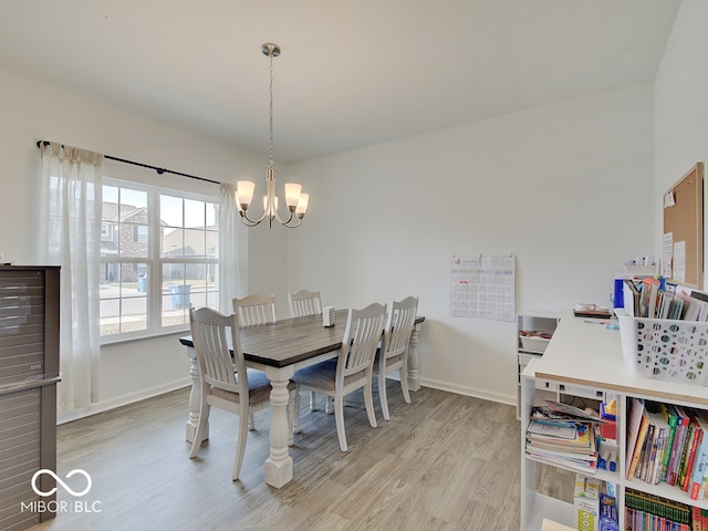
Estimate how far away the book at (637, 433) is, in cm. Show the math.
Edge pixels: (638, 399), (631, 479)
Real size: about 25.6 cm
Size in pixels = sqrt((638 - 631)^2 + (479 - 399)^2) = 80 px
Focal length: about 350 px
Distance from the camera = focal length * real size / size in pixels = 350 * 25.6 / 80 = 112.0 cm
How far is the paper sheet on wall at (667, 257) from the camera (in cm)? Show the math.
Edge pixels: (668, 232), (667, 278)
Real size: about 27.3 cm
Size in pixels = sqrt((668 - 667)^2 + (278 - 232)^2) = 46 px
Distance from the camera = focal length * real size / size in pixels = 350 * 27.3 / 46 = 207.7 cm
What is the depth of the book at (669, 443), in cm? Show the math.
Edge pixels: (669, 406), (667, 482)
Real size: about 23.7 cm
Size in pixels = sqrt((669 - 667)^2 + (482 - 406)^2) = 76 px
Distance from the camera = focal length * real size / size in pixels = 350 * 23.7 / 76 = 109.1 cm
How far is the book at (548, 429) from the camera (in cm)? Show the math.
Edge pixels: (528, 426), (577, 432)
Real size: about 18.2 cm
Size in pixels = sqrt((577 - 528)^2 + (432 - 426)^2) = 49 px
Distance from the camera = focal length * real size / size in pixels = 350 * 18.2 / 49 = 130.0 cm
